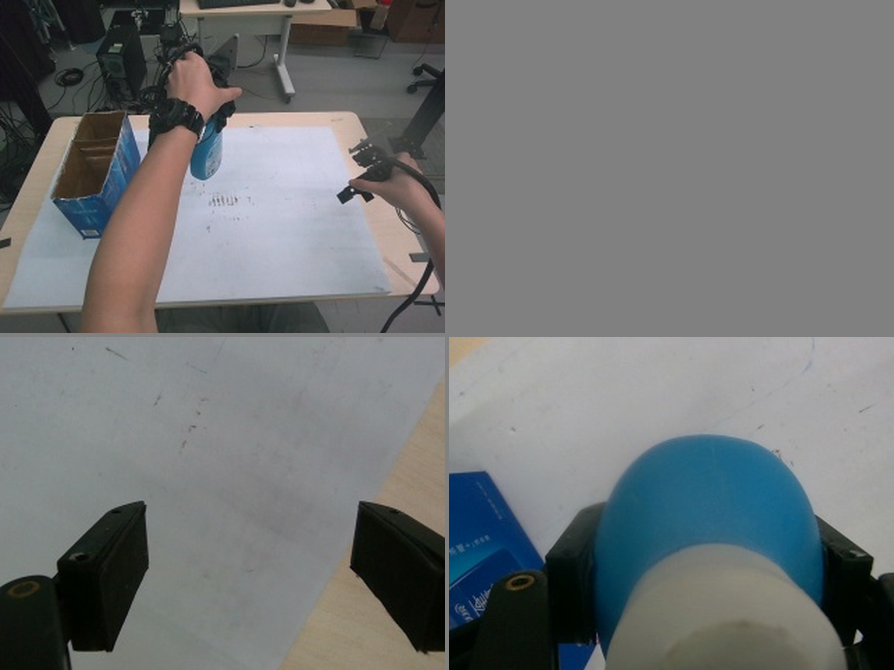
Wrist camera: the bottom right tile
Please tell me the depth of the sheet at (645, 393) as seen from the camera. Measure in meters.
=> About 0.321 meters.
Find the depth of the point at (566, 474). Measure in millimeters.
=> 338 millimeters or so.
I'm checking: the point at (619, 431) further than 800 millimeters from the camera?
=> no
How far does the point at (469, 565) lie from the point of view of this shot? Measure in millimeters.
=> Approximately 253 millimeters.
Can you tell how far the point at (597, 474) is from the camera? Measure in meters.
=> I'd say 0.336 meters.
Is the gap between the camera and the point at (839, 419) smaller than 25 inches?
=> yes
